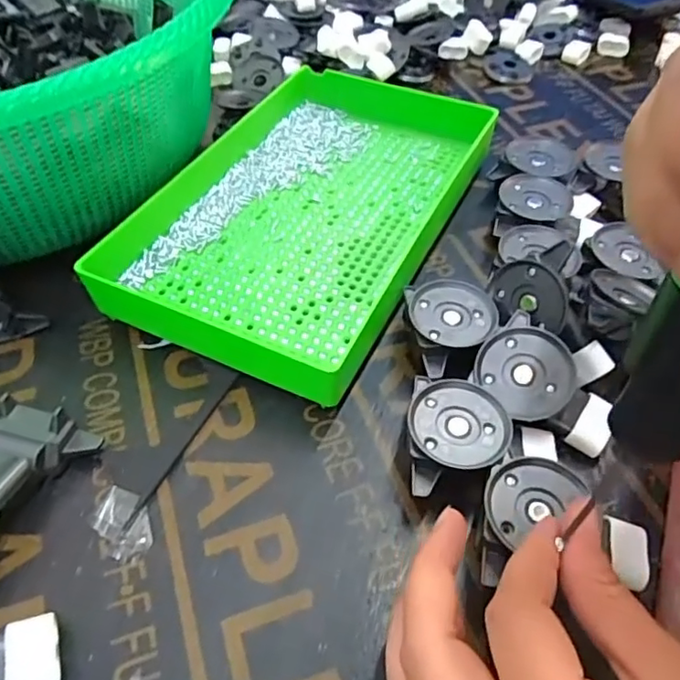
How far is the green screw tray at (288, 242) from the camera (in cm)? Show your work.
Edges: (359, 76), (193, 352)
True span: about 19.7 cm
Span in the image = sqrt((359 - 193)^2 + (352 - 76)^2) = 322 px
Focal length: about 580 px
Distance = focal length * true span / span in the image = 580 * 19.7 / 322 = 35.5 cm
